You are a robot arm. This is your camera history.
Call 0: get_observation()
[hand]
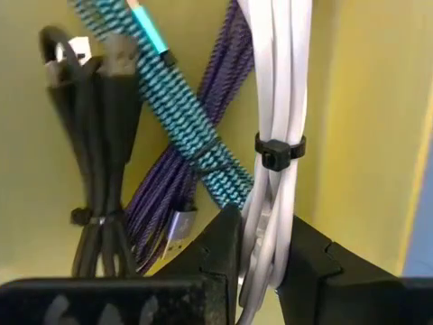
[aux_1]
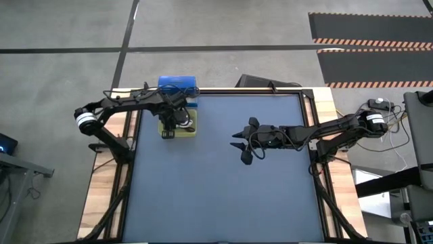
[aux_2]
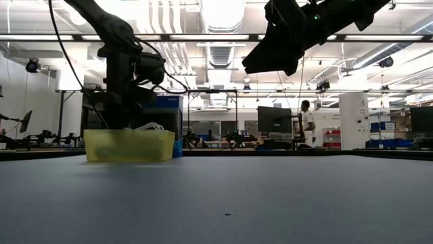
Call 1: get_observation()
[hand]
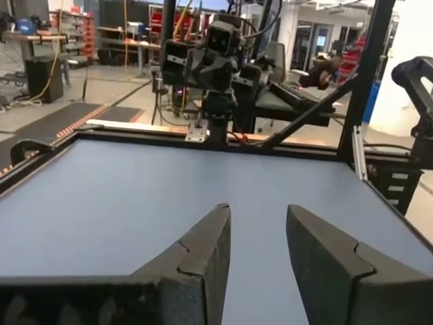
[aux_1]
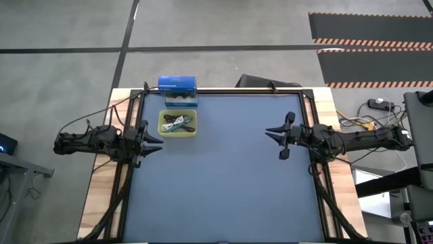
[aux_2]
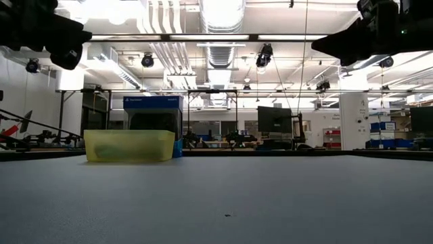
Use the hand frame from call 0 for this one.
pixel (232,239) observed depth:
75mm
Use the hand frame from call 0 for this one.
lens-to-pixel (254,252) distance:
85mm
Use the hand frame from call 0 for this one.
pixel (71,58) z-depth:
112mm
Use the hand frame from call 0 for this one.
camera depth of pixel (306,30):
79mm
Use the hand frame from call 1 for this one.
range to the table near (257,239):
489mm
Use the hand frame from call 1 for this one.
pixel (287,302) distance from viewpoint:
375mm
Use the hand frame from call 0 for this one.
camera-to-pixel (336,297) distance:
52mm
